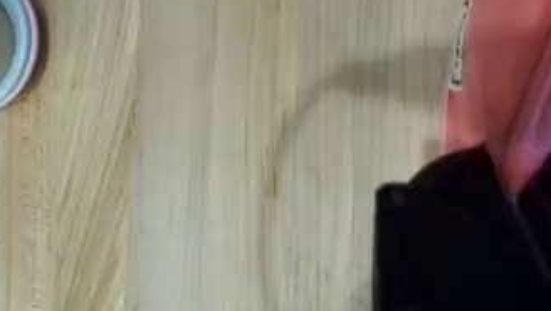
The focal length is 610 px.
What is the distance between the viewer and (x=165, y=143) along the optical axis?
330mm

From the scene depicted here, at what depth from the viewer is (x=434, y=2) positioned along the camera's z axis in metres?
0.269

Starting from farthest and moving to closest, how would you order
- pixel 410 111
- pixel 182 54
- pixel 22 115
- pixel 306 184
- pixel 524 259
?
pixel 22 115
pixel 182 54
pixel 306 184
pixel 410 111
pixel 524 259

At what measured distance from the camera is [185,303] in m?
0.329

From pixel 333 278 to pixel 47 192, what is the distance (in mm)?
170

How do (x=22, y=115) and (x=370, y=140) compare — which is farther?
(x=22, y=115)

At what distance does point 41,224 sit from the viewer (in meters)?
0.364

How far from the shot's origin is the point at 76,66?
1.149ft

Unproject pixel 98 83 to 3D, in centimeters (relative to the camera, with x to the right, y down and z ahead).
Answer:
(-9.4, -3.9, 34.5)

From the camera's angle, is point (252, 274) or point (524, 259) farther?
point (252, 274)

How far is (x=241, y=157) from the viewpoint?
0.313 meters

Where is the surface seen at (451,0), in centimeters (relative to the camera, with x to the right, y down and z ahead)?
(7.9, -7.0, 26.6)

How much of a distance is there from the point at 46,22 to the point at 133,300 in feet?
0.523

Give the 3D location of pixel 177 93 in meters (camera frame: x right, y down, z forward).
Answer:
(-0.050, -0.032, 0.326)

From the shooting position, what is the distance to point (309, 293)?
30.1 centimetres

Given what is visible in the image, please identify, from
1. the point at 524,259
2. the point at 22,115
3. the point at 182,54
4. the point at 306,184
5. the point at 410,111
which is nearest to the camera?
the point at 524,259

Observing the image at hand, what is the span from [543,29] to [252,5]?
16.1 centimetres

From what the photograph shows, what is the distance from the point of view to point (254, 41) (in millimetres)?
307

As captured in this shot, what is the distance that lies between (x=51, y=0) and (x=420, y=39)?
210 mm

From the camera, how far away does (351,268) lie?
29.2 centimetres

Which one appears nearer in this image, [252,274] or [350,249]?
[350,249]

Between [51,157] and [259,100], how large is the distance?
12.9 cm

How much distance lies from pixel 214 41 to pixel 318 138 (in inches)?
2.94
